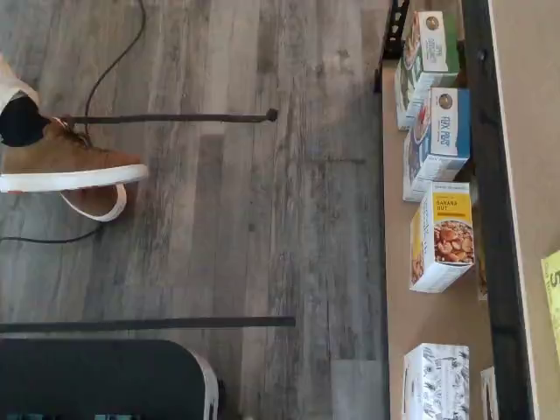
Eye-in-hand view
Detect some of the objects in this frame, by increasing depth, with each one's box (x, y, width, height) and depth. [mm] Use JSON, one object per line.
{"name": "yellow white cereal box", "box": [410, 182, 64, 110], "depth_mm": 779}
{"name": "blue white cereal box", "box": [403, 88, 68, 114], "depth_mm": 843}
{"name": "green white cereal box", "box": [395, 11, 64, 119], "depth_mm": 905}
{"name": "brown shoe", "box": [60, 184, 67, 38], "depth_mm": 1059}

